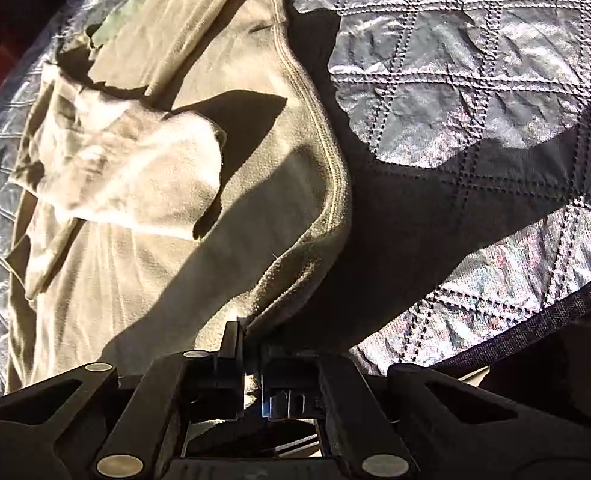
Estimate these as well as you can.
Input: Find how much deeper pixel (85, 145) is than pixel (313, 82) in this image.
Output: 7.5 centimetres
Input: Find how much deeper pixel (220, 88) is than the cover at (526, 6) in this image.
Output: 9.0 centimetres
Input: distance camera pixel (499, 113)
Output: 18.1 centimetres
